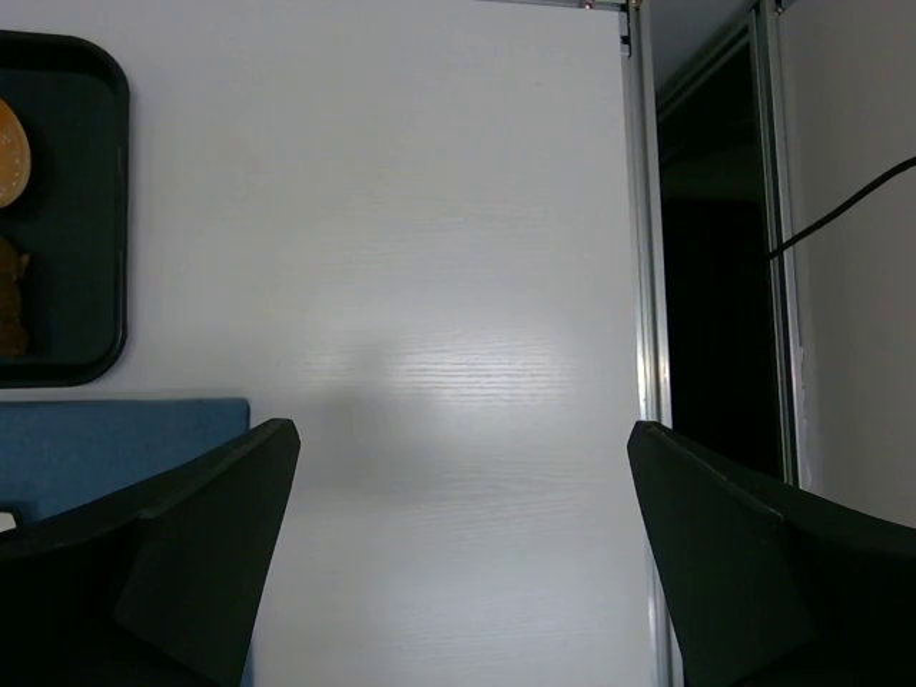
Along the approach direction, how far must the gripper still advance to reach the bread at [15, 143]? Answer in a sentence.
In the pointing direction, the distance still to close between the jaws and the bread at [15, 143] is 0.278 meters.

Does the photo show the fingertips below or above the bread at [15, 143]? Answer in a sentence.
In the photo, the fingertips are below the bread at [15, 143].

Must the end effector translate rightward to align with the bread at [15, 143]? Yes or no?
No.

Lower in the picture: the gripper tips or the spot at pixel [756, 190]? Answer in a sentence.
The gripper tips are lower in the picture.

